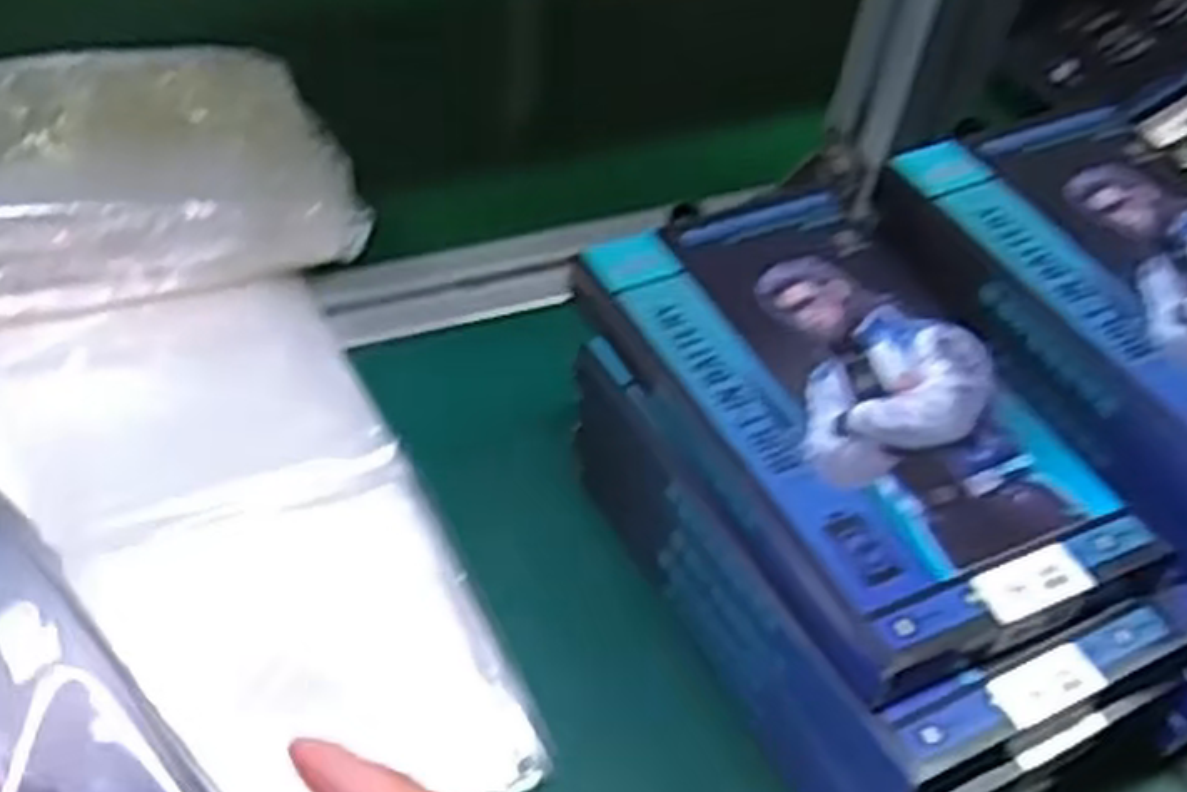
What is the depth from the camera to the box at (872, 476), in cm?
37.5
